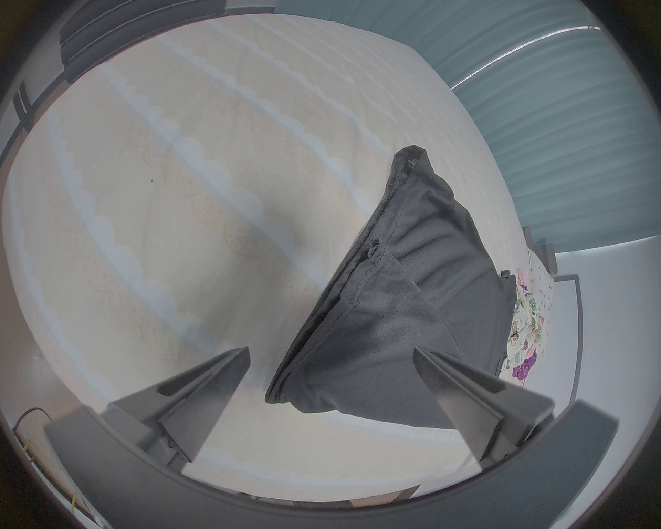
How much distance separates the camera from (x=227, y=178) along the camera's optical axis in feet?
0.33

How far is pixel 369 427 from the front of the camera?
127 millimetres

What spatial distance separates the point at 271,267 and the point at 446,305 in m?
0.20

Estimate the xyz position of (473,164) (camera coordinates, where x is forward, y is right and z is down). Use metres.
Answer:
(0.367, 0.392, -0.275)

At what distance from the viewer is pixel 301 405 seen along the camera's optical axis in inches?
4.00

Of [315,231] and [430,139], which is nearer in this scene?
[315,231]

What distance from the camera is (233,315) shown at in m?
0.10

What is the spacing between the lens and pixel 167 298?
0.08 metres

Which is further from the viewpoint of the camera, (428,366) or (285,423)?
(285,423)

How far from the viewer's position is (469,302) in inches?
8.99

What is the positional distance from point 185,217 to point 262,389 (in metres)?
0.12

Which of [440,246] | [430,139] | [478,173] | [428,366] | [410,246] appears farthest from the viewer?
[478,173]

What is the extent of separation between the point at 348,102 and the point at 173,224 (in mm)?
221

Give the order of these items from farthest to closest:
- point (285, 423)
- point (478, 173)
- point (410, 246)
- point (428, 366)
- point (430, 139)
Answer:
point (478, 173) → point (430, 139) → point (410, 246) → point (285, 423) → point (428, 366)

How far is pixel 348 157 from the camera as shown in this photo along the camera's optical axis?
14.9cm

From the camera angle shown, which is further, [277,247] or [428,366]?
[277,247]

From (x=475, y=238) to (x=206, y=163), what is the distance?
374 mm

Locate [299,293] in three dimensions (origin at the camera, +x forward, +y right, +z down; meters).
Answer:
(0.115, -0.020, 0.019)

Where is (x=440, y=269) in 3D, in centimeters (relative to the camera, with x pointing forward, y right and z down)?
(18.7, 12.7, 0.6)

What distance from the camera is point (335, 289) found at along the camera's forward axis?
0.12 metres

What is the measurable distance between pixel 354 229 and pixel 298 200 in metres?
0.05

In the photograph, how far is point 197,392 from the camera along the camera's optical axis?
0.145 feet
